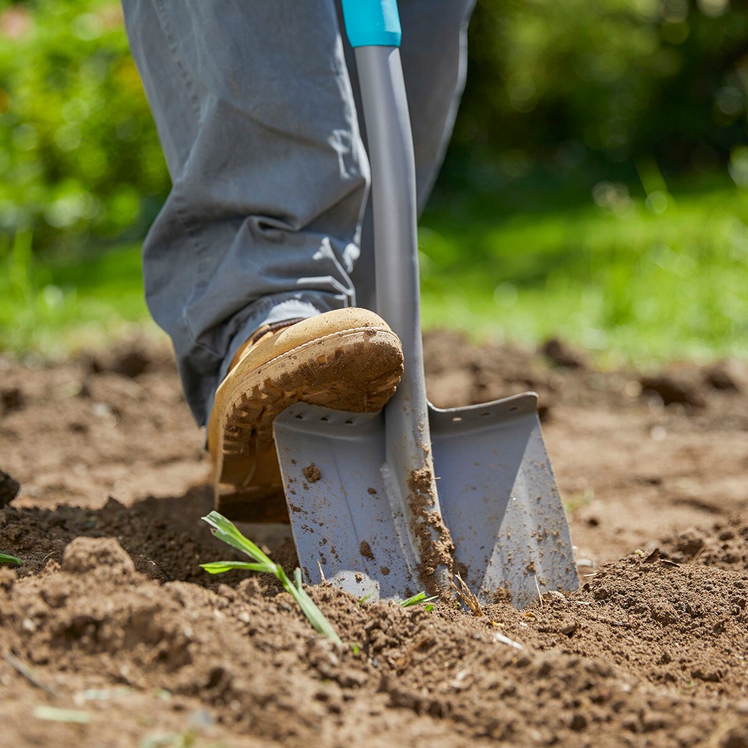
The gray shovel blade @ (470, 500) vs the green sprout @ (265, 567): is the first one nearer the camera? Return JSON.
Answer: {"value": false}
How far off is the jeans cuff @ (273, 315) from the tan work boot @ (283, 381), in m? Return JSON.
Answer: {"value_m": 0.092}
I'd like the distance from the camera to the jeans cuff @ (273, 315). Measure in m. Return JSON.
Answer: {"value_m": 1.173}
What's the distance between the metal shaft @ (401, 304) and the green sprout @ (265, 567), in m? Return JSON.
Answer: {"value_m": 0.280}
